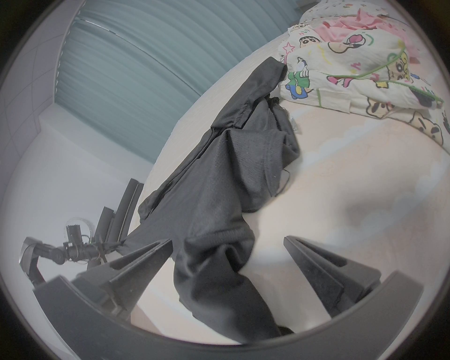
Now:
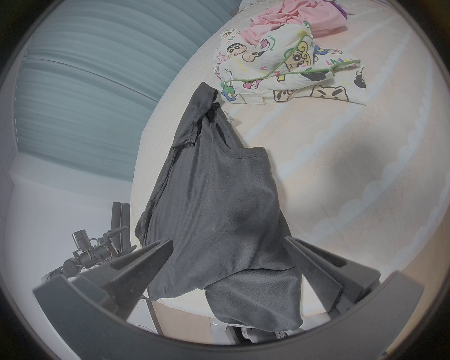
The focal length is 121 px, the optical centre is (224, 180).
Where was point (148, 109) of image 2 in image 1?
[190, 101]
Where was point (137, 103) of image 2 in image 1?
[181, 92]
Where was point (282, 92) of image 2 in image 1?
[380, 104]
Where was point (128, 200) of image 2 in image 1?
[143, 181]
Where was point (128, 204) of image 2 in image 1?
[142, 185]
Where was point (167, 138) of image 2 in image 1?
[200, 130]
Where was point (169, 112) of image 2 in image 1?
[210, 106]
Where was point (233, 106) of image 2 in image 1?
[296, 108]
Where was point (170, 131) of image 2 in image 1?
[205, 124]
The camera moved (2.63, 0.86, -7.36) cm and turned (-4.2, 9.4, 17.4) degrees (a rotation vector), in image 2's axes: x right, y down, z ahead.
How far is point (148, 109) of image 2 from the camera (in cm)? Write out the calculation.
Same point in image 1: (190, 101)
Lens distortion: too large to triangulate
Depth: about 124.5 cm
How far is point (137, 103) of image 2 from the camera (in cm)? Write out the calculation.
Same point in image 1: (181, 92)
Lens distortion: too large to triangulate
Depth: about 112.1 cm
